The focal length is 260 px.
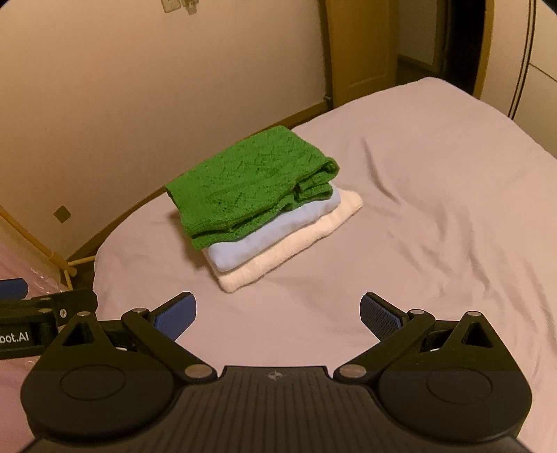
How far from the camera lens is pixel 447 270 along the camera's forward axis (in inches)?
16.01

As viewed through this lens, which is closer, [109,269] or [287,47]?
[109,269]

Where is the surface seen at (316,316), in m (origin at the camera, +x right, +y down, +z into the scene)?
(0.066, 0.131, 0.415)

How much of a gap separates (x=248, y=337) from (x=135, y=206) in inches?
53.76

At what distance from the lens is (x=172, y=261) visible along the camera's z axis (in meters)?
0.499

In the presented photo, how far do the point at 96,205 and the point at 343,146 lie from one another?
137.3 centimetres

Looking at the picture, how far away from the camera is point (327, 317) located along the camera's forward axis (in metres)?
0.411

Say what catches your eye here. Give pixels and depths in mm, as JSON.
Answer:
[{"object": "green knit", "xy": [251, 188], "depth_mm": 441}, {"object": "light blue garment", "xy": [275, 230], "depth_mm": 439}]

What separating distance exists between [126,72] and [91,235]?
3.246 ft

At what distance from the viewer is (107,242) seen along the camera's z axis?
1.824 feet

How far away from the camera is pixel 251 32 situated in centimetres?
112.8

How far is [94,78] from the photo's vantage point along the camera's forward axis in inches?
32.57

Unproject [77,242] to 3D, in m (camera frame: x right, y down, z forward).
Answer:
(-1.249, 0.035, 1.291)

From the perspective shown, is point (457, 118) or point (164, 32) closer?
point (457, 118)

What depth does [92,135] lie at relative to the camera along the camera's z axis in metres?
1.002

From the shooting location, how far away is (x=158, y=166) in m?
1.387

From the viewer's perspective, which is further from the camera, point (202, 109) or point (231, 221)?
point (202, 109)

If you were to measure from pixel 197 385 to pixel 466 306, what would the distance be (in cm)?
48.6
